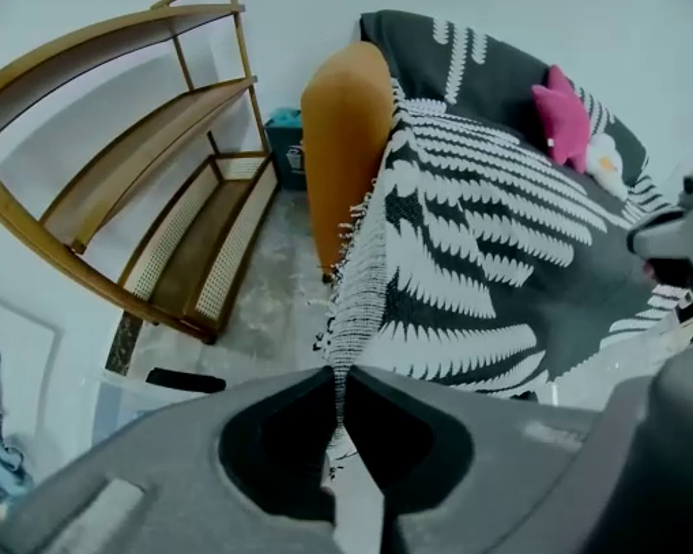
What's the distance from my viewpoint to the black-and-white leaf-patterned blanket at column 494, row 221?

28.4 centimetres

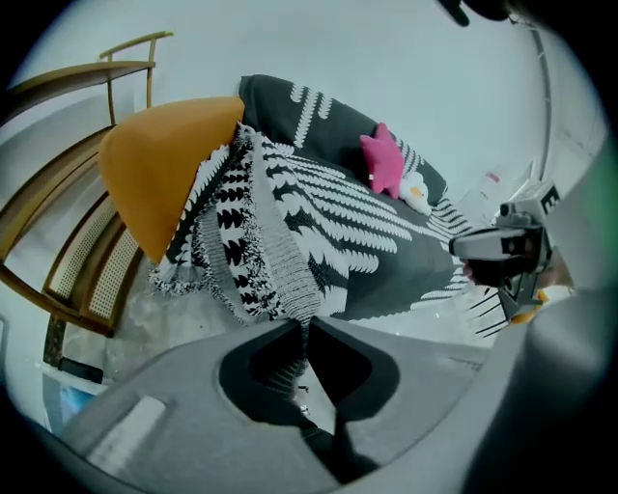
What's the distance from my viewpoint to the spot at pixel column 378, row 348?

6.0 centimetres

